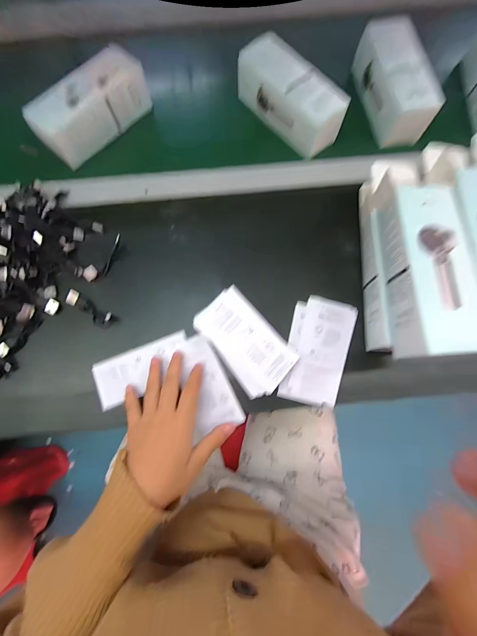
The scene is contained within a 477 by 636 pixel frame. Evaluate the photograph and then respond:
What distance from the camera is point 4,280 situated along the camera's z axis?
13.80 inches

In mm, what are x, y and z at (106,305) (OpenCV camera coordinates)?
(-174, -16, 375)

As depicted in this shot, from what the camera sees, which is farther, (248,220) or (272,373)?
(248,220)

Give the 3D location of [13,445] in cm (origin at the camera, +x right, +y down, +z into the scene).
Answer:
(-71.4, 40.5, 90.3)

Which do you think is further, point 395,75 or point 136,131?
point 136,131

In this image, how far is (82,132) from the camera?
40.7 centimetres

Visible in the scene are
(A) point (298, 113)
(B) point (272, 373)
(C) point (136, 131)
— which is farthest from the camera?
(C) point (136, 131)

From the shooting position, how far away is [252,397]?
335 mm

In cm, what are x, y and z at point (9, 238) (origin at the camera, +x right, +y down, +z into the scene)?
(-27.7, -9.6, 34.5)

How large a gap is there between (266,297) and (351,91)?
0.399 m

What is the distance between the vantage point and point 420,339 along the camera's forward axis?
0.254 m

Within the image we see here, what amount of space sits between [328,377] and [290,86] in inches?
15.33

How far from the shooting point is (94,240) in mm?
390

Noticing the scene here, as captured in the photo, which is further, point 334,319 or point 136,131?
point 136,131

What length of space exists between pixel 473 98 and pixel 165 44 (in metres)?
0.510

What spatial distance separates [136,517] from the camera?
24.9cm

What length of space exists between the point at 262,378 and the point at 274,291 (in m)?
0.144

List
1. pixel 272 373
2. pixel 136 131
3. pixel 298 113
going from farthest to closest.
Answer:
pixel 136 131 → pixel 298 113 → pixel 272 373

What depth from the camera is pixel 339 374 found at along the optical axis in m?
0.355

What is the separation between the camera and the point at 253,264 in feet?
1.378

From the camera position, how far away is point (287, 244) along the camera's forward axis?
0.415 m

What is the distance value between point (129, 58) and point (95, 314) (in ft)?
1.188

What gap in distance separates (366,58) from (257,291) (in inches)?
15.18
